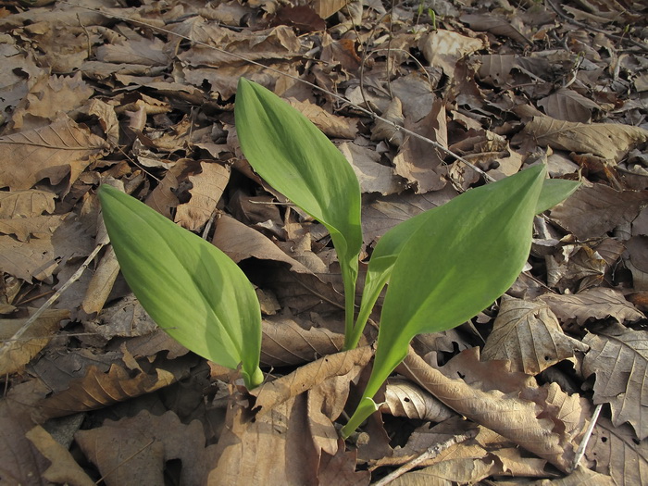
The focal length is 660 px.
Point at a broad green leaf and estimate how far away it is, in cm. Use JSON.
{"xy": [454, 269], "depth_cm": 30.9}
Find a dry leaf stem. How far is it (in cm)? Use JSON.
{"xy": [427, 455], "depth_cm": 38.1}
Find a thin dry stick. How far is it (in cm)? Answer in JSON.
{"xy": [586, 438], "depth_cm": 40.7}
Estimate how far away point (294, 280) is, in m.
0.467
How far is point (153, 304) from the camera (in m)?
0.319
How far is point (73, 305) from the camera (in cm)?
44.0
